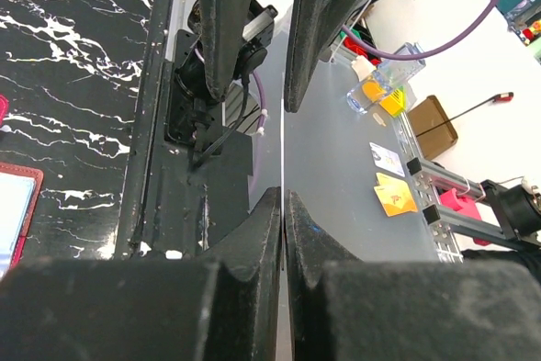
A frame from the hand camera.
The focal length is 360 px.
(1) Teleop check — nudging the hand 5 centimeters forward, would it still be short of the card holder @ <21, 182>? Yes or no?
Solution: Yes.
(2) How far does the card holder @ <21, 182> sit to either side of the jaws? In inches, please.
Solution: Probably 8.2 inches to the left.
